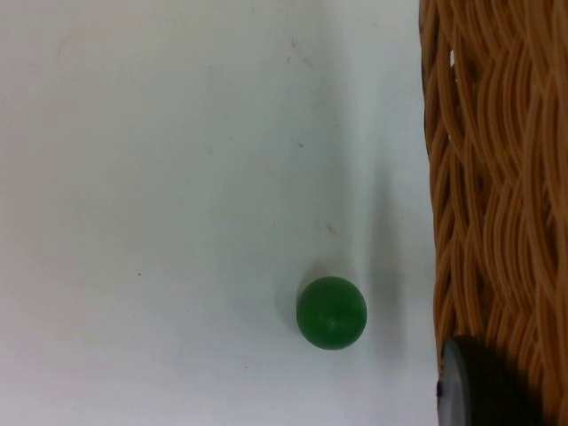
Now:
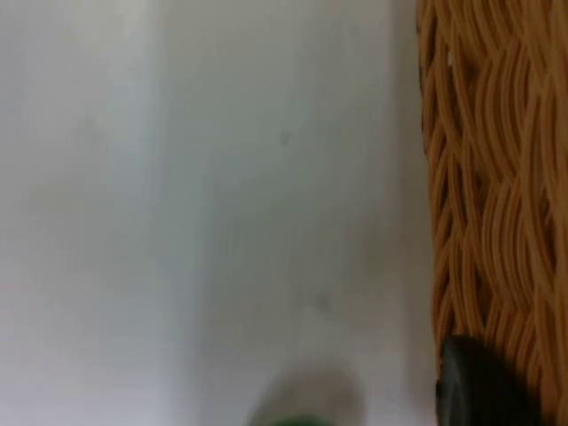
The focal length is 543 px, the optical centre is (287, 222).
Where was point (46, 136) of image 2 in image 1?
[192, 152]
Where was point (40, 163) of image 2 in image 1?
[191, 165]
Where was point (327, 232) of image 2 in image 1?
[327, 193]
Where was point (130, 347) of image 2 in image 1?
[239, 252]
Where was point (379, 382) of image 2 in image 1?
[362, 270]
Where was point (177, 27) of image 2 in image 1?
[245, 95]
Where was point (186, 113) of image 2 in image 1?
[253, 136]
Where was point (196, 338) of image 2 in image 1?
[269, 248]
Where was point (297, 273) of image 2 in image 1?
[314, 215]
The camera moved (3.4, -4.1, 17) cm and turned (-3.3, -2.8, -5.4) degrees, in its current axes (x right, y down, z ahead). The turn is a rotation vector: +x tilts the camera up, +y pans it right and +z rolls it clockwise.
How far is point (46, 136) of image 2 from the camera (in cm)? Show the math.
Match in image 1: (192, 152)
Lens distortion: small
Corrected for the turn = (192, 152) rotated by (3.3, 2.8, 5.4) degrees = (227, 113)
Parallax in x = 227 - 46 = 181 px
Pixels from centre = 227 - 287 = -60 px
Depth = (focal length * move right - pixels from centre * move ahead) / parallax = (543 * 3.4 - (-60) * 17) / 181 = (1846.2 - (-1020)) / 181 = 2866.2 / 181 = 15.8 cm
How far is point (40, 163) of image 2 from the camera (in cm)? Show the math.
Match in image 1: (191, 165)
Lens distortion: small
Corrected for the turn = (191, 165) rotated by (3.3, 2.8, 5.4) degrees = (225, 126)
Parallax in x = 225 - 40 = 185 px
Pixels from centre = 225 - 287 = -62 px
Depth = (focal length * move right - pixels from centre * move ahead) / parallax = (543 * 3.4 - (-62) * 17) / 185 = (1846.2 - (-1054)) / 185 = 2900.2 / 185 = 15.7 cm
